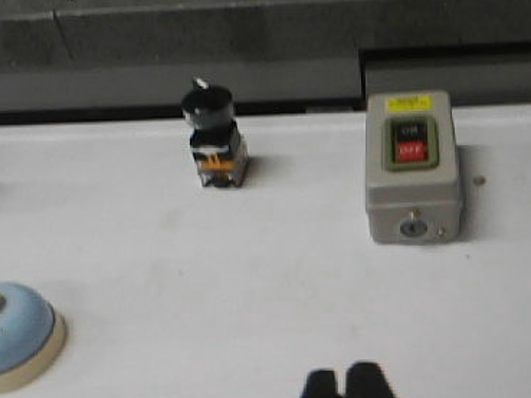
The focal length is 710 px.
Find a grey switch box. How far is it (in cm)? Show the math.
Position in the image: (415, 201)
Endpoints: (366, 167), (458, 167)
Size in pixels = 458 - 366 = 92 px
Actual size ≈ 5.7 cm
Depth = focal length · actual size / size in pixels = 710 · 5.7 / 92 = 44.0 cm
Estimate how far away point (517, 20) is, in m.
0.52
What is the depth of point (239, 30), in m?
0.54
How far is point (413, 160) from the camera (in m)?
0.44
